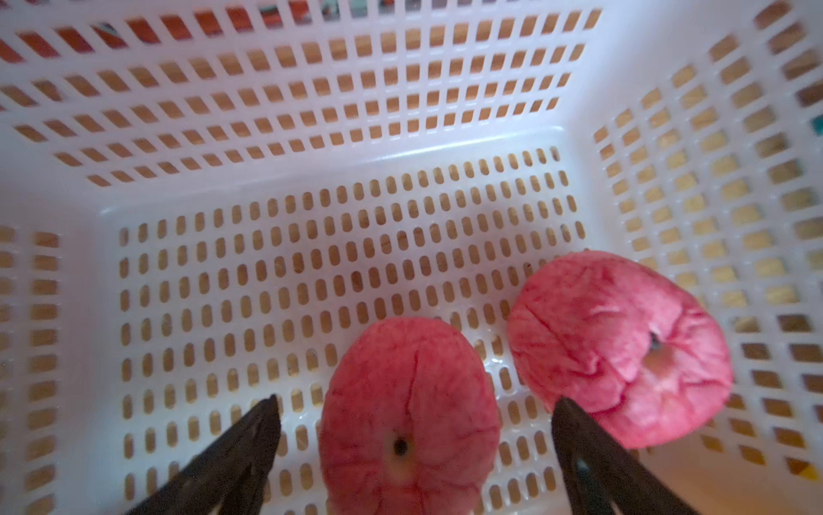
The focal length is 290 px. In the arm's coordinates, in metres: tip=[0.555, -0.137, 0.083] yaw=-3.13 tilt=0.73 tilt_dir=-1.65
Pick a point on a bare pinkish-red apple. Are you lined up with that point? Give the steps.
Bare pinkish-red apple: pixel (409, 424)
Where the gripper would land, going straight down: (416, 412)
Error right in the picture ≈ -0.003 m
Error up in the picture ≈ -0.002 m
Picture right, in the arm's axes = (cos(yaw), sin(yaw)) = (cos(-3.13), sin(-3.13)) = (-1.000, -0.012)
Picture up, in the arm's axes = (-sin(yaw), cos(yaw)) = (0.012, -1.000)
Move = error right × picture right + error up × picture up = -0.003 × (-1.000, -0.012) + (-0.002) × (0.012, -1.000) = (0.003, 0.002) m
New position = tip + move = (0.555, -0.137) + (0.003, 0.002) = (0.558, -0.135) m
Distance to move = √(0.003² + 0.002²) = 0.004 m
Lined up (within 0.02 m)? 0.004 < 0.02, so yes
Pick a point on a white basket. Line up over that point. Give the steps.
White basket: pixel (261, 188)
Where the gripper would land, going straight down: (416, 412)
Error right in the picture ≈ -0.084 m
Error up in the picture ≈ 0.097 m
Picture right, in the arm's axes = (cos(yaw), sin(yaw)) = (cos(-3.13), sin(-3.13)) = (-1.000, -0.012)
Picture up, in the arm's axes = (-sin(yaw), cos(yaw)) = (0.012, -1.000)
Move = error right × picture right + error up × picture up = -0.084 × (-1.000, -0.012) + 0.097 × (0.012, -1.000) = (0.085, -0.096) m
New position = tip + move = (0.555, -0.137) + (0.085, -0.096) = (0.640, -0.233) m
Distance to move = √(0.085² + (-0.096)²) = 0.128 m
Lined up before moving (within 0.02 m)? 0.128 ≥ 0.02, so no
